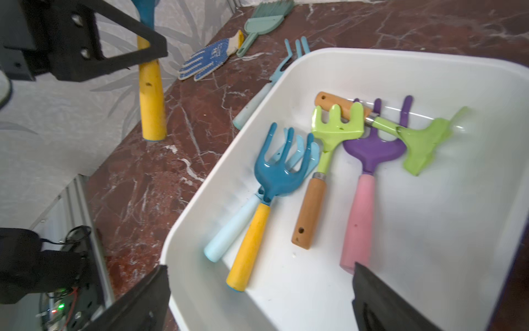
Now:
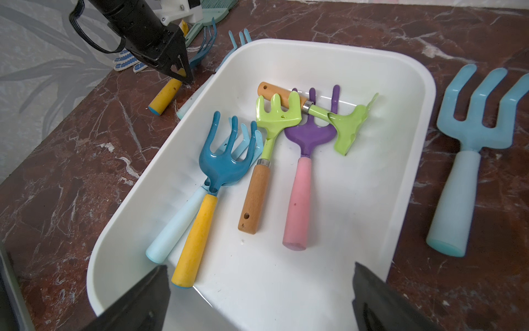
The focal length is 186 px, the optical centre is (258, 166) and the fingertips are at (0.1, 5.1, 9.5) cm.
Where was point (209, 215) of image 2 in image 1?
[263, 224]
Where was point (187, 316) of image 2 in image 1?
[240, 319]
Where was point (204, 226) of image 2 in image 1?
[258, 234]
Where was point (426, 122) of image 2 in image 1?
out of view
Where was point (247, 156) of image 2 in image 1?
[301, 168]
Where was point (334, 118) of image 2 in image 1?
[403, 132]
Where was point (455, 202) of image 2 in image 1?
out of view
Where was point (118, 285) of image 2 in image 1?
[181, 276]
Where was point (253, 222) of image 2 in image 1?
[307, 237]
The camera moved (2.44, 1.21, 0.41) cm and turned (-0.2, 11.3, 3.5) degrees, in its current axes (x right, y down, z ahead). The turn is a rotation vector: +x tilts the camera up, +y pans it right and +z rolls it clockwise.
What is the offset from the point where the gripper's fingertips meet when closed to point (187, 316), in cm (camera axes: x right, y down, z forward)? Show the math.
Same point in image 1: (240, 319)
Lens distortion: small
Corrected for the turn = (240, 319) rotated by (0.2, -11.3, -3.5) degrees = (212, 325)
Shift in x = 212 - 187 = 25 px
Pixels from centre = 212 - 258 = -46 px
Depth = (focal length · move right - pixels from centre · move ahead) / shift = (186 · 2.44 - (-46) · 0.41) / 25 = (453.84 - (-18.86)) / 25 = 472.7 / 25 = 18.9 cm
Right of the camera ≈ -7.2 cm
Down from the camera ≈ 14.2 cm
From the fingertips = (right, down, depth) - fingertips = (-7.2, 14.2, 18.9) - (0.1, 5.1, 9.5) = (-7.3, 9.1, 9.4) cm
Between the fingers? no
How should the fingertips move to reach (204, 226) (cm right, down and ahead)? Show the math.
Same point in image 1: (258, 234)
Lens distortion: small
Corrected for the turn = (258, 234) rotated by (0.2, -11.3, -3.5) degrees = (225, 235)
Shift in x = 225 - 204 = 21 px
Pixels from centre = 225 - 258 = -33 px
Depth = (focal length · move right - pixels from centre · move ahead) / shift = (186 · 2.44 - (-33) · 0.41) / 21 = (453.84 - (-13.53)) / 21 = 467.37 / 21 = 22.3 cm
Right of the camera ≈ -6.4 cm
Down from the camera ≈ 6.7 cm
From the fingertips = (right, down, depth) - fingertips = (-6.4, 6.7, 22.3) - (0.1, 5.1, 9.5) = (-6.5, 1.6, 12.8) cm
Between the fingers? no
